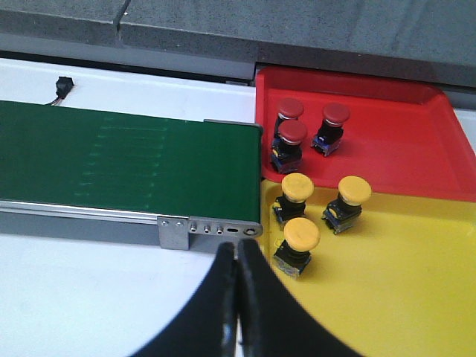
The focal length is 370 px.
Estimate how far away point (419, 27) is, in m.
0.646
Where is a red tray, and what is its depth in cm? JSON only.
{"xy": [405, 143], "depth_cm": 59.0}
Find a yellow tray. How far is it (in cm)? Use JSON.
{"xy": [389, 284], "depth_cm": 43.3}
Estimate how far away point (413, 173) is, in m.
0.549
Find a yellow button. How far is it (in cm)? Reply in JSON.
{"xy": [301, 232], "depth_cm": 38.2}
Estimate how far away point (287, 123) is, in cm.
48.5
